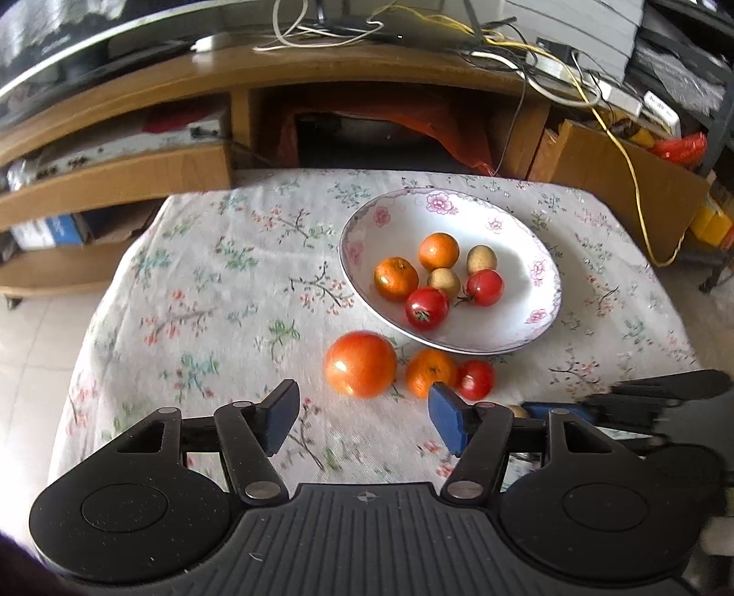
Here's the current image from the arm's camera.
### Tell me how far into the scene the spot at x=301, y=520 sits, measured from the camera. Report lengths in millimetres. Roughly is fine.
52 mm

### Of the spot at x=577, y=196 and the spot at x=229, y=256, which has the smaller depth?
the spot at x=229, y=256

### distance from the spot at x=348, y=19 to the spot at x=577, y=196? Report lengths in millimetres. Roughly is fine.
433 mm

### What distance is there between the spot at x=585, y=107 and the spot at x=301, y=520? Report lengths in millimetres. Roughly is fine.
526 mm

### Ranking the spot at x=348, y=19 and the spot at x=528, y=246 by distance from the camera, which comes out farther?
the spot at x=348, y=19

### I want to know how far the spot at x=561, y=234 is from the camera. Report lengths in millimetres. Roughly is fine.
337 mm

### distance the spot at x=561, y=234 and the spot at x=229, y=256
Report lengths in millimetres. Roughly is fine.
347 mm

